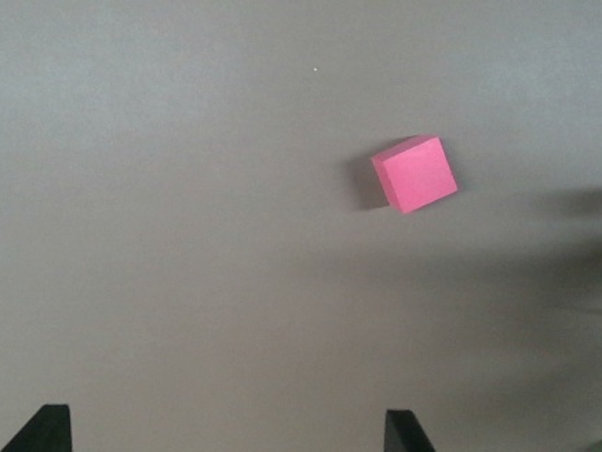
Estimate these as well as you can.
So how far is point x=579, y=37 from point x=75, y=112?
Options: 55 centimeters | 18 centimeters | 95 centimeters | 31 centimeters
55 centimeters
Point x=280, y=109 and point x=502, y=291: distance?
Options: 64 centimeters | 33 centimeters | 17 centimeters | 9 centimeters
33 centimeters
Quick one: depth of point x=75, y=378?
Options: 63 centimeters | 30 centimeters
63 centimeters
